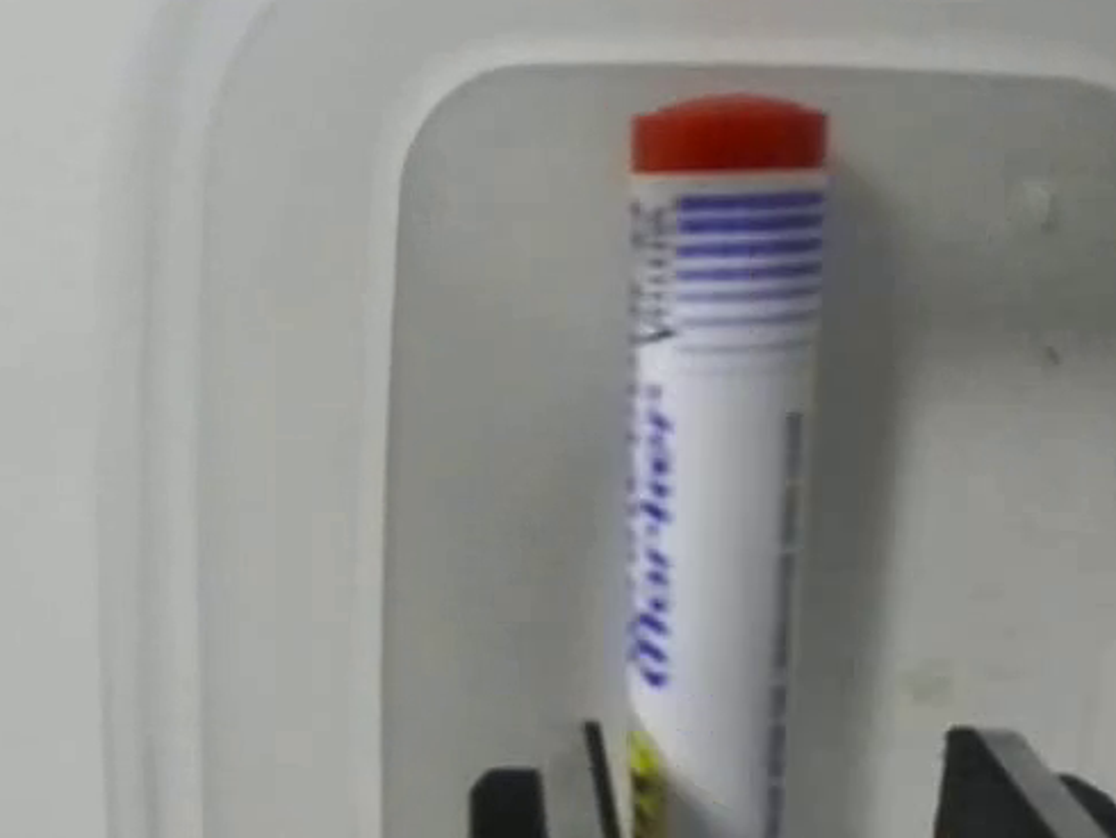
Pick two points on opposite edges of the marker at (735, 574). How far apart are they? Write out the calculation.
Real size ≈ 1.7 cm
Opposite edges: (630, 573), (794, 575)
Size in pixels = √((794 − 630)² + (575 − 573)²) = 164 px
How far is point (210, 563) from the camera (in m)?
0.208
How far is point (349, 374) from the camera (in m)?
0.199
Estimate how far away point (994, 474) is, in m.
0.193
